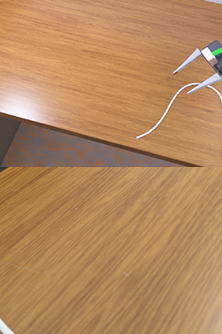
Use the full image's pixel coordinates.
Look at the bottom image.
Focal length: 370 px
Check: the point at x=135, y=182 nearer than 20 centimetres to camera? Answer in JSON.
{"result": false}

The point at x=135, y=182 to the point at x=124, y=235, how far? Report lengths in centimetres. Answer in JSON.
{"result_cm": 8.1}

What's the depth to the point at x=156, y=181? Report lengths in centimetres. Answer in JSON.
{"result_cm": 32.8}

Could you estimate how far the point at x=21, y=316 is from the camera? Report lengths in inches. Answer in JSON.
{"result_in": 8.3}

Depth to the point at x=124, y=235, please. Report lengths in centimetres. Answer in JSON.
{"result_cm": 26.8}

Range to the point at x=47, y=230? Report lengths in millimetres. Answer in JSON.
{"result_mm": 280}

